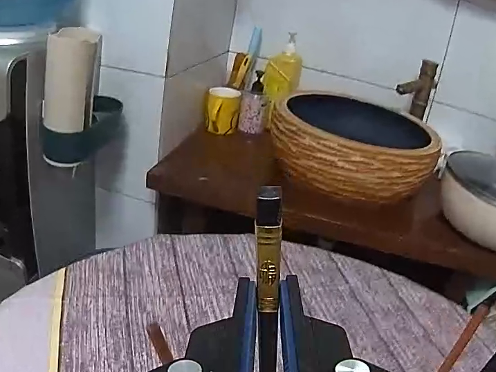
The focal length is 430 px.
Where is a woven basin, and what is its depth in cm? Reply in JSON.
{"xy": [353, 149], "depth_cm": 76.6}
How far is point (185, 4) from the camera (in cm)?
80.7
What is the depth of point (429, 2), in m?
1.002
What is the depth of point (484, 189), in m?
0.749
